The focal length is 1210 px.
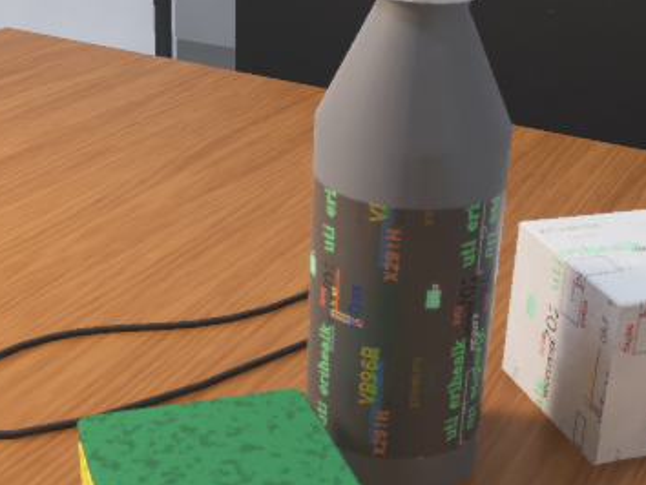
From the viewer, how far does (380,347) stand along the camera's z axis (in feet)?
1.16

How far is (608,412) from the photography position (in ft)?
1.27

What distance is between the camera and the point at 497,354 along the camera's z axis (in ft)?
1.52

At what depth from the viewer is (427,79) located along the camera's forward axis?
33.0 centimetres

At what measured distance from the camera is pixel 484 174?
339mm

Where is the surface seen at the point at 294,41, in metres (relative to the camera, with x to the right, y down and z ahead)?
(-0.026, -0.188, 1.164)

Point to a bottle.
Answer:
(407,225)

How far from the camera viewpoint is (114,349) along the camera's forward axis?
458mm

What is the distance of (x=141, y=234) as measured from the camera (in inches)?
21.96

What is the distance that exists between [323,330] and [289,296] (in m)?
0.14

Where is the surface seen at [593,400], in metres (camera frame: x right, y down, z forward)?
(0.089, 0.051, 0.390)

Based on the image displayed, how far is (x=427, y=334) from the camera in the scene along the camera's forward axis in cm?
35.1
